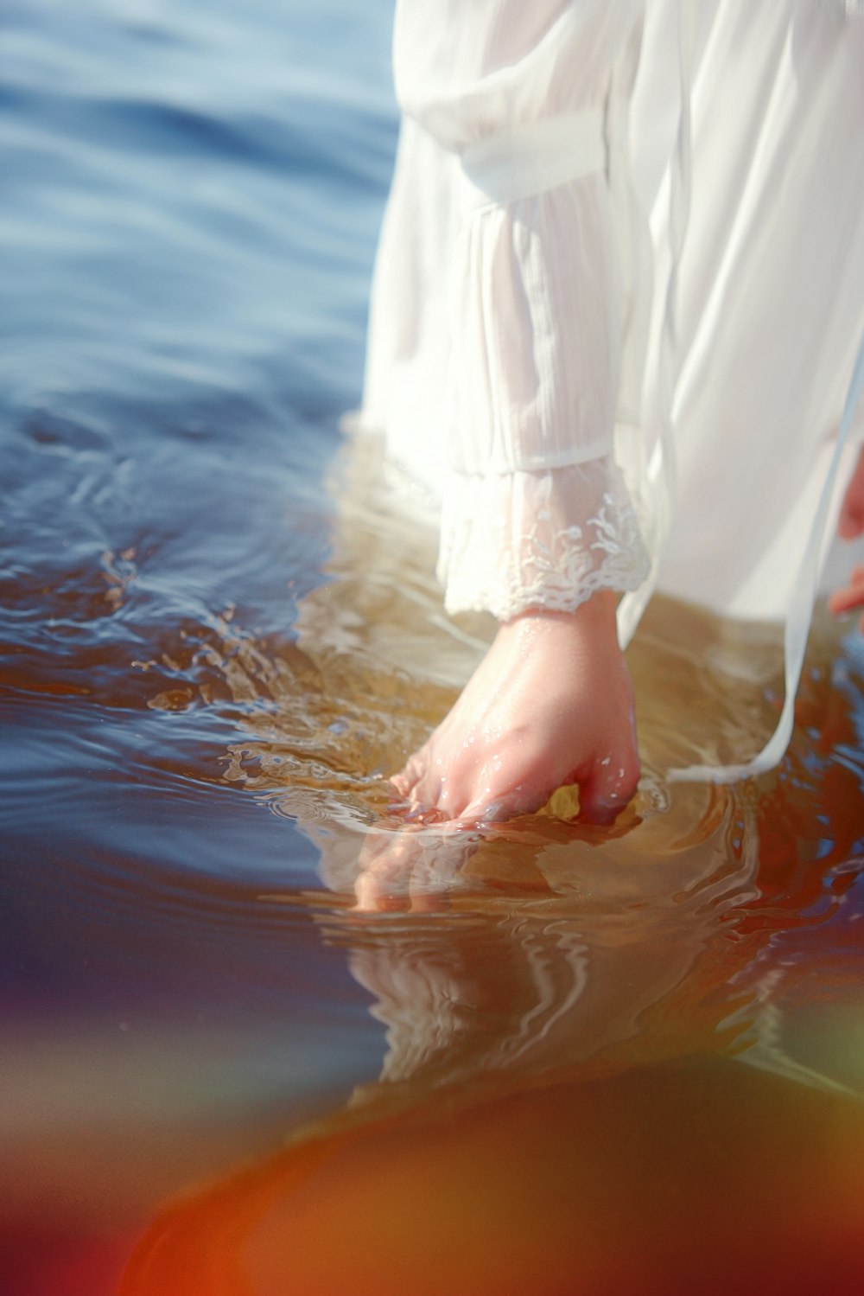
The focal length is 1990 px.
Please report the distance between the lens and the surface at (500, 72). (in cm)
95.7 centimetres
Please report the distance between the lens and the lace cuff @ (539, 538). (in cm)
99.0 centimetres
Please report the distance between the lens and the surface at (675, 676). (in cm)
123.1 centimetres
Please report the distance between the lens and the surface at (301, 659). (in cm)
116.6 centimetres
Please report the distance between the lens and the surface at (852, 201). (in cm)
116.2 centimetres
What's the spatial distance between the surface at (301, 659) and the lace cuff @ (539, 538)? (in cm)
22.7 centimetres
